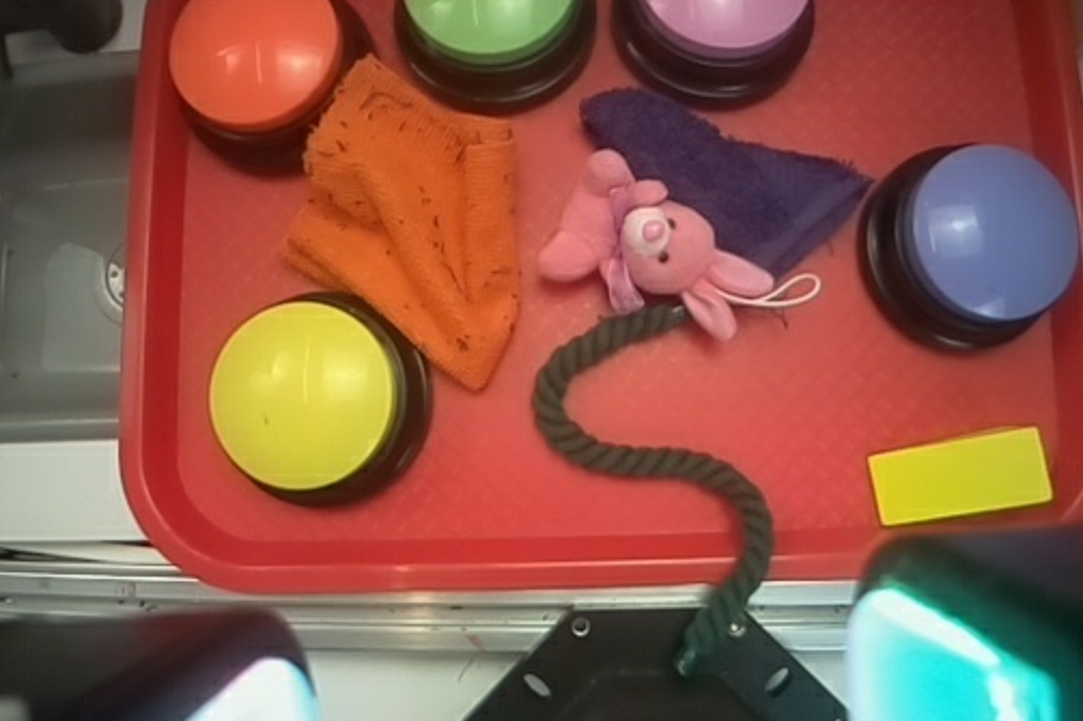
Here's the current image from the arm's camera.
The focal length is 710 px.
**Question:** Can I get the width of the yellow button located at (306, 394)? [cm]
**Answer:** Best guess: 7.0 cm.

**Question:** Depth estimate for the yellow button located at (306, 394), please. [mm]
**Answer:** Approximately 259 mm.

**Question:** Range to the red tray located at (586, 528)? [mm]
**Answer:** The red tray located at (586, 528) sits about 294 mm away.

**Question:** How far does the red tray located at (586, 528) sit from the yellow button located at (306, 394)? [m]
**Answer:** About 0.122 m.

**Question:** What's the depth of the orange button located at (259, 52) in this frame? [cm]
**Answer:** Roughly 27.1 cm from the viewpoint.

